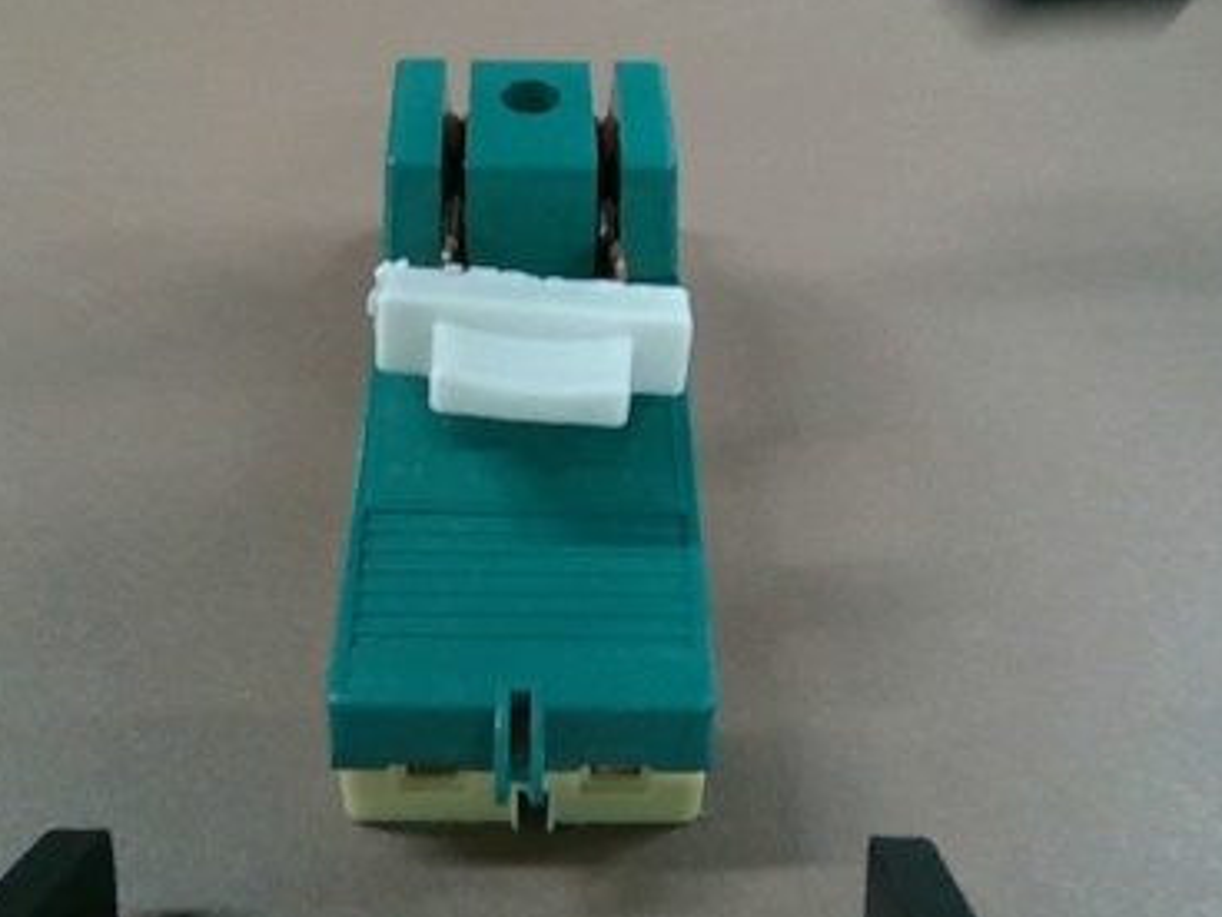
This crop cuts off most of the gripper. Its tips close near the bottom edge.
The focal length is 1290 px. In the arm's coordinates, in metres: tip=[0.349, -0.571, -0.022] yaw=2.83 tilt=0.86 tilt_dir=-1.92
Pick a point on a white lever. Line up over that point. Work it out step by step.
White lever: pixel (526, 330)
Going straight down, the gripper lands at: (494, 909)
Error right in the picture ≈ 0.004 m
Error up in the picture ≈ 0.044 m
Picture right, in the arm's axes = (cos(yaw), sin(yaw)) = (cos(2.83), sin(2.83)) = (-0.952, 0.307)
Picture up, in the arm's axes = (-sin(yaw), cos(yaw)) = (-0.307, -0.952)
Move = error right · picture right + error up · picture up = 0.004 · (-0.952, 0.307) + 0.044 · (-0.307, -0.952) = (-0.017, -0.041) m
New position = tip + move = (0.349, -0.571) + (-0.017, -0.041) = (0.332, -0.612) m
Length of the move = √((-0.017)² + (-0.041)²) = 0.044 m
Already lined up (within 0.02 m)? 0.044 ≥ 0.02, so no
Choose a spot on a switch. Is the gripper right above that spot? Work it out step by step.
Switch: pixel (519, 506)
Going straight down, the gripper lands at: (494, 909)
Error right in the picture ≈ 0.003 m
Error up in the picture ≈ 0.033 m
Picture right, in the arm's axes = (cos(yaw), sin(yaw)) = (cos(2.83), sin(2.83)) = (-0.952, 0.307)
Picture up, in the arm's axes = (-sin(yaw), cos(yaw)) = (-0.307, -0.952)
Move = error right · picture right + error up · picture up = 0.003 · (-0.952, 0.307) + 0.033 · (-0.307, -0.952) = (-0.013, -0.030) m
New position = tip + move = (0.349, -0.571) + (-0.013, -0.030) = (0.336, -0.601) m
Length of the move = √((-0.013)² + (-0.030)²) = 0.033 m
Lined up (within 0.02 m)? 0.033 ≥ 0.02, so no
